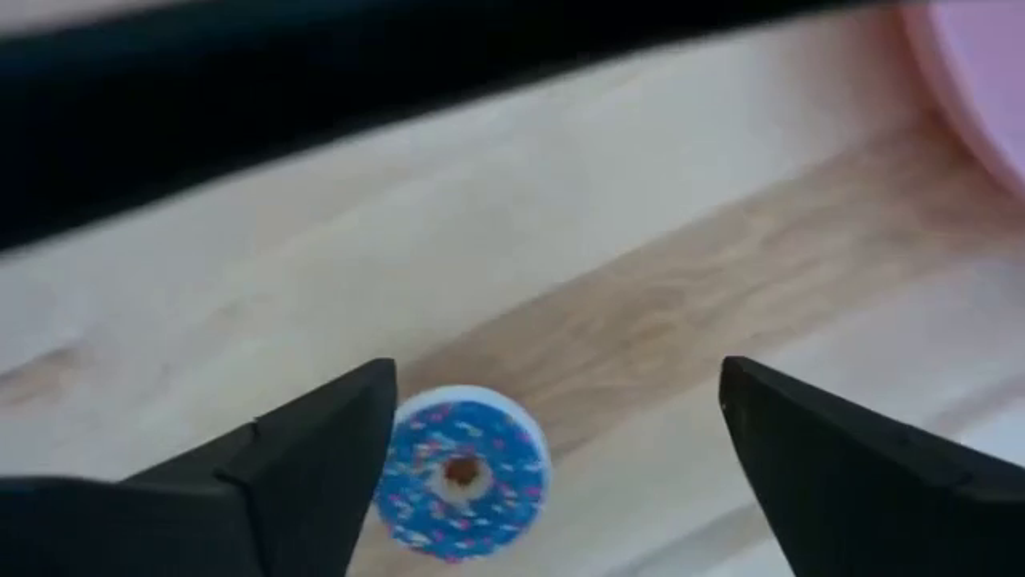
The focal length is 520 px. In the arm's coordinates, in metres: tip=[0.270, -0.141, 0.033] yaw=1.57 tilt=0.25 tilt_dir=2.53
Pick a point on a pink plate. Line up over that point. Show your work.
Pink plate: pixel (955, 63)
Going straight down, the gripper lands at: (529, 336)
Gap right in the image ≈ 0.094 m
Gap up in the image ≈ 0.070 m
Image right, in the arm's axes = (cos(yaw), sin(yaw)) = (cos(1.57), sin(1.57)) = (0.001, 1.000)
Image up, in the arm's axes = (-sin(yaw), cos(yaw)) = (-1.000, 0.001)
Move = gap right × image right + gap up × image up = 0.094 × (0.001, 1.000) + 0.070 × (-1.000, 0.001) = (-0.070, 0.094) m
New position = tip + move = (0.270, -0.141) + (-0.070, 0.094) = (0.200, -0.047) m
Distance to move = √((-0.070)² + 0.094²) = 0.117 m
Lined up already (within 0.02 m)? 0.117 ≥ 0.02, so no
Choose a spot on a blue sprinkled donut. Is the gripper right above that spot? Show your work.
Blue sprinkled donut: pixel (460, 494)
Going straight down, the gripper lands at: (529, 336)
Gap right in the image ≈ -0.022 m
Gap up in the image ≈ -0.042 m
Image right, in the arm's axes = (cos(yaw), sin(yaw)) = (cos(1.57), sin(1.57)) = (0.001, 1.000)
Image up, in the arm's axes = (-sin(yaw), cos(yaw)) = (-1.000, 0.001)
Move = gap right × image right + gap up × image up = -0.022 × (0.001, 1.000) + (-0.042) × (-1.000, 0.001) = (0.042, -0.022) m
New position = tip + move = (0.270, -0.141) + (0.042, -0.022) = (0.312, -0.163) m
Distance to move = √(0.042² + (-0.022)²) = 0.047 m
Lined up (within 0.02 m)? 0.047 ≥ 0.02, so no
